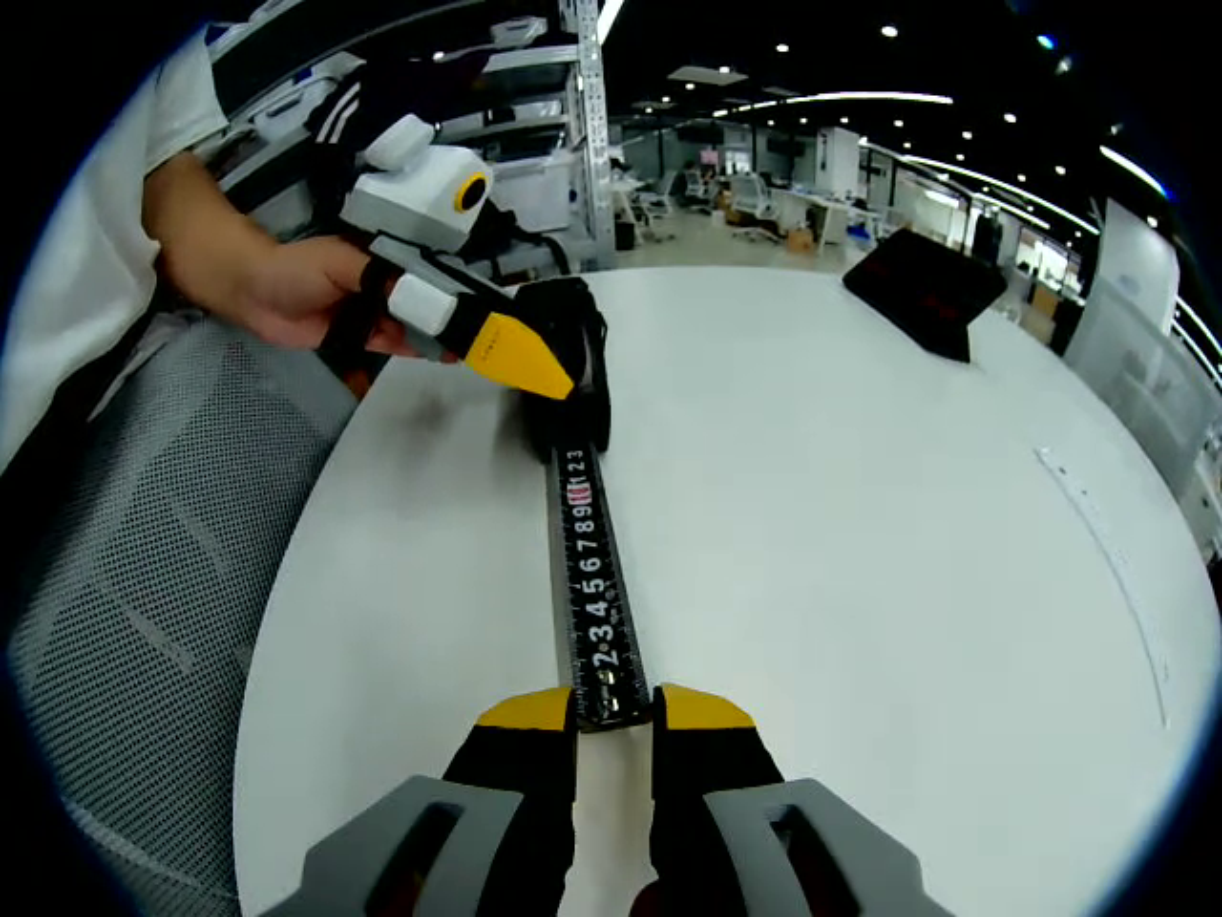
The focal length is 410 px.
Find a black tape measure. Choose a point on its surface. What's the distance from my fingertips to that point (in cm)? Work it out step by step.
Where the fingertips would meet: at (629, 671), depth ≈ 12.5 cm
Black tape measure: at (604, 654), depth ≈ 12.1 cm
Ahead = object depth - fingertip depth = 12.1 - 12.5 = -0.4 cm
Right of the fingertips ≈ -0.8 cm
Down from the fingertips ≈ -0.8 cm
Straight-line distance = √(ahead² + right² + down²) = √((-0.4)² + (-0.8)² + (-0.8)²) = 1.2 cm
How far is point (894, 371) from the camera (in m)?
0.28
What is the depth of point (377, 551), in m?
0.18
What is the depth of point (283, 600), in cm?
15.6
